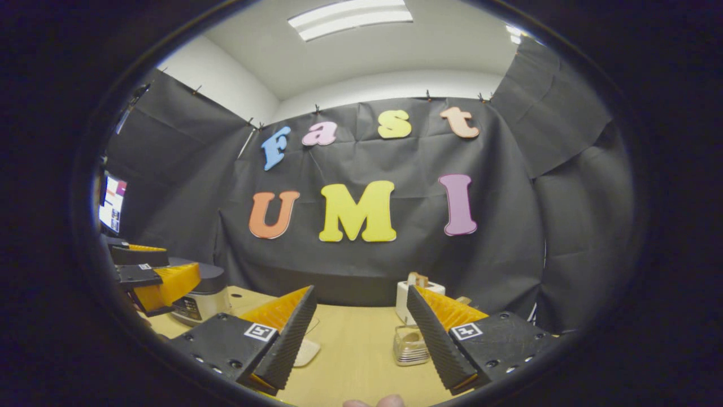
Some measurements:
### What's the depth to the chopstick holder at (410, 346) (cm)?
~26.0 cm.

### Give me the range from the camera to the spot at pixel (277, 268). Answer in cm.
~82.9 cm.

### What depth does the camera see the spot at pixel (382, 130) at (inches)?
~37.8 in.

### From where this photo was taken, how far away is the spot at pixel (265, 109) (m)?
~2.023 m.

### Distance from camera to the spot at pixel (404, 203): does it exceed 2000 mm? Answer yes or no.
No.

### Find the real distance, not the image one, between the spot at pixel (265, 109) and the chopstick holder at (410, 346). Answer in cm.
~314.1 cm.

